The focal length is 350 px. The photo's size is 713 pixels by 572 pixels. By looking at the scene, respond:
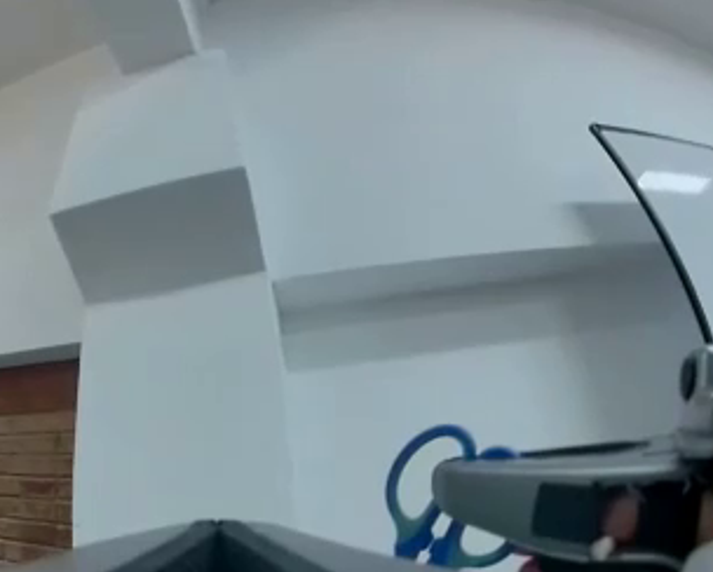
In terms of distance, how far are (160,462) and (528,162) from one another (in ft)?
3.697

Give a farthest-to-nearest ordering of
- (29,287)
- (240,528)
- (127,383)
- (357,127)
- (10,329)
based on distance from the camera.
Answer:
(357,127), (29,287), (10,329), (127,383), (240,528)

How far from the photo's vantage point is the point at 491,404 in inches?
31.62

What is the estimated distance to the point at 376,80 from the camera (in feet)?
3.621

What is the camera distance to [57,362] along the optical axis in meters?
0.695

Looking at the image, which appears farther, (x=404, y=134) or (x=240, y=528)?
(x=404, y=134)

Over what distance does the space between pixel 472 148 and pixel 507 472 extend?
99.2 centimetres

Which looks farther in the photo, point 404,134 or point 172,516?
point 404,134

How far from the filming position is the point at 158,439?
0.488 m

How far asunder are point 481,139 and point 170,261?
0.874 metres

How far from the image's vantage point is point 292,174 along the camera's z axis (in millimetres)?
854

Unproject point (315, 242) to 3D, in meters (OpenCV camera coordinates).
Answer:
(-0.083, -0.092, 0.759)

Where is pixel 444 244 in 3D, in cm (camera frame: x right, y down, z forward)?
(18.8, -8.8, 80.0)

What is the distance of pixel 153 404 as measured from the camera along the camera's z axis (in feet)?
1.697

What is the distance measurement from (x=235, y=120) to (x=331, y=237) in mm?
314

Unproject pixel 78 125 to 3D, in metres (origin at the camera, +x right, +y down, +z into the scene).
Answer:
(-0.634, -0.436, 0.667)

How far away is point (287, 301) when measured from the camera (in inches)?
31.16

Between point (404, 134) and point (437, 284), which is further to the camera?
point (404, 134)

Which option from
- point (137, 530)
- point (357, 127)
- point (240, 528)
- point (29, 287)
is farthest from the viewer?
point (357, 127)

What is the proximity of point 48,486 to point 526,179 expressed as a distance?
4.734ft

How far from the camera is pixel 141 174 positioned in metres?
0.581

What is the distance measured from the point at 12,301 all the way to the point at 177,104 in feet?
2.186

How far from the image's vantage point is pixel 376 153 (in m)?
0.922
